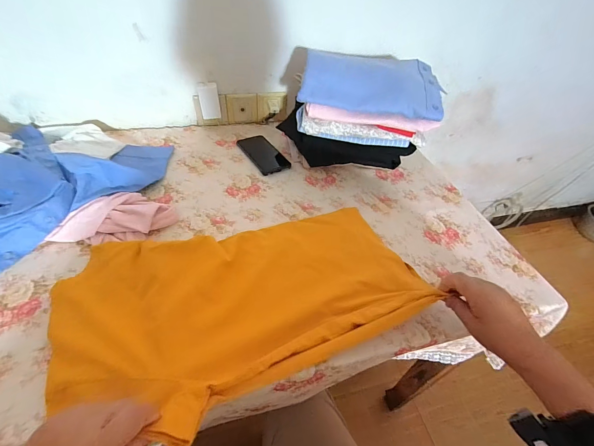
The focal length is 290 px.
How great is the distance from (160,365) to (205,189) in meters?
0.369

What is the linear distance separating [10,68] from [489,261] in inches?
43.46

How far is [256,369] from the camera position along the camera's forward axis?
0.362 metres

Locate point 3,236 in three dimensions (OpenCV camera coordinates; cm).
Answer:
(-48.9, 2.3, 48.0)

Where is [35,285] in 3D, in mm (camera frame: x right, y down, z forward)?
(-406, 97, 448)

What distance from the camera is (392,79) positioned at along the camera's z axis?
23.93 inches

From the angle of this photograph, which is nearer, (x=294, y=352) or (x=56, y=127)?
(x=294, y=352)

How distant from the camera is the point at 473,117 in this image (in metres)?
1.177

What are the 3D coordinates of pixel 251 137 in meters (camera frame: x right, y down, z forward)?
(-0.124, -0.232, 0.783)

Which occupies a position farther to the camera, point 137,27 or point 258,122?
point 258,122

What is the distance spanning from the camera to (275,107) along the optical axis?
0.823 metres

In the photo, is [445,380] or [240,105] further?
[445,380]

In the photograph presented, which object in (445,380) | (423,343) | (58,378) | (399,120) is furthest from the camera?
(445,380)

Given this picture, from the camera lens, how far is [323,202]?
0.635 m

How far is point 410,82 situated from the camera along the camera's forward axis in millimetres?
606

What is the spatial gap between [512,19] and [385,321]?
62.89 inches

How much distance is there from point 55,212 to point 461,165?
1506 millimetres

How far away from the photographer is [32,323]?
0.409 m

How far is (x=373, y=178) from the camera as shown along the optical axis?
2.367 feet

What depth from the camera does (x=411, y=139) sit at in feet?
2.073

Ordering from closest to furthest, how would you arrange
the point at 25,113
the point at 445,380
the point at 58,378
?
the point at 58,378 → the point at 25,113 → the point at 445,380

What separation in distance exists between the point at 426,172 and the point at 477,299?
0.454 metres

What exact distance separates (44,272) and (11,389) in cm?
17.4
